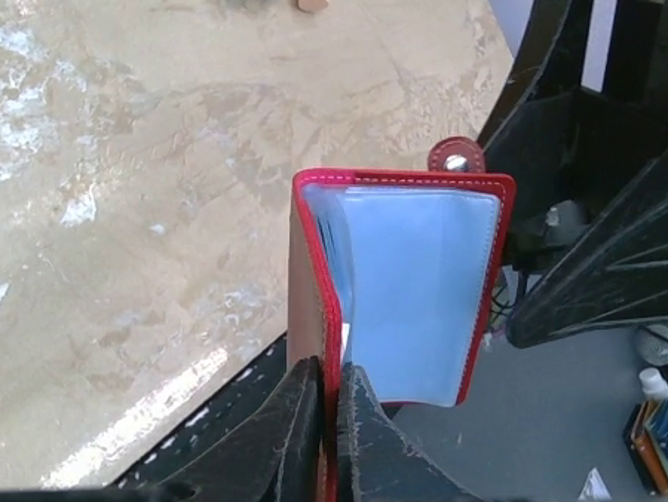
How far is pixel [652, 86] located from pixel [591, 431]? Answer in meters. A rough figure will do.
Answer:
0.56 m.
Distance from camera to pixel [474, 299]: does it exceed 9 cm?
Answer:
Yes.
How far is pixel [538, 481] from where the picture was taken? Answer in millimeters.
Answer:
568 mm.
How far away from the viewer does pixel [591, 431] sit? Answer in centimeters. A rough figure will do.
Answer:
65 cm.
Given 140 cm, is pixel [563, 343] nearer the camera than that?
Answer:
Yes.
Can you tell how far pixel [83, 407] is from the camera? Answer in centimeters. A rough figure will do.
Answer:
33 cm.
